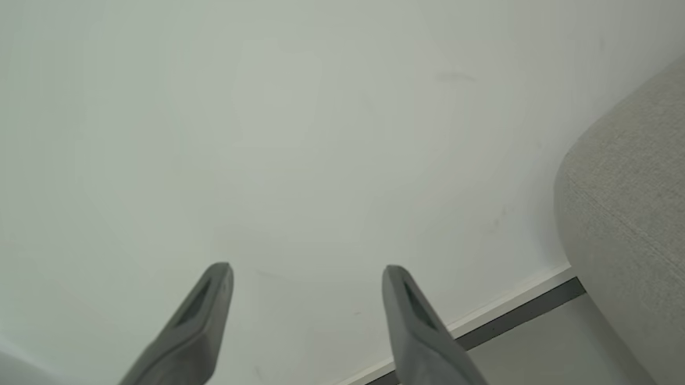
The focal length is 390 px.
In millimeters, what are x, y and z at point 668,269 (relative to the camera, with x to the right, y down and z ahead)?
(221, 52, 266)

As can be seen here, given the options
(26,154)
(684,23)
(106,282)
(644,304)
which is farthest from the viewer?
(106,282)

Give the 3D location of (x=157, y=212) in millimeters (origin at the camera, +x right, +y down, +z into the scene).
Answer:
(-309, 33, 625)

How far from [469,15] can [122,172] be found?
54.0 centimetres

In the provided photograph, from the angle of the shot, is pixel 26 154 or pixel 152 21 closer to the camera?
pixel 152 21

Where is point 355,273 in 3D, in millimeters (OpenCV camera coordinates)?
(23, 140, 656)

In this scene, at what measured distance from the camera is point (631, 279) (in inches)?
11.85

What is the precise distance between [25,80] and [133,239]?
282 mm

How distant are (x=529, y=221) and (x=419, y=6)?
345 mm

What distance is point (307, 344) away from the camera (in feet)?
2.391

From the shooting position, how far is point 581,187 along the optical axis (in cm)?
37.9

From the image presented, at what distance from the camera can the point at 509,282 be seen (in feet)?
2.147

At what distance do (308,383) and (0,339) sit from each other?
2.335 ft

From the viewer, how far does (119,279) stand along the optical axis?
0.684m

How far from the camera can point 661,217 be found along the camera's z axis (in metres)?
0.285

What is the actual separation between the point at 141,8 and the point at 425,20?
0.358 m

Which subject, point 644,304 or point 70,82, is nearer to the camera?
point 644,304

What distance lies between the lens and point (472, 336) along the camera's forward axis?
27.37 inches

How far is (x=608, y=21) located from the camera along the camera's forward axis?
1.646ft

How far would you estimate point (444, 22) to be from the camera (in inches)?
20.02

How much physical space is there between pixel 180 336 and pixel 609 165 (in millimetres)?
390

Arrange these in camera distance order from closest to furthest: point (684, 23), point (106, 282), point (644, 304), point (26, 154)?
1. point (644, 304)
2. point (684, 23)
3. point (26, 154)
4. point (106, 282)
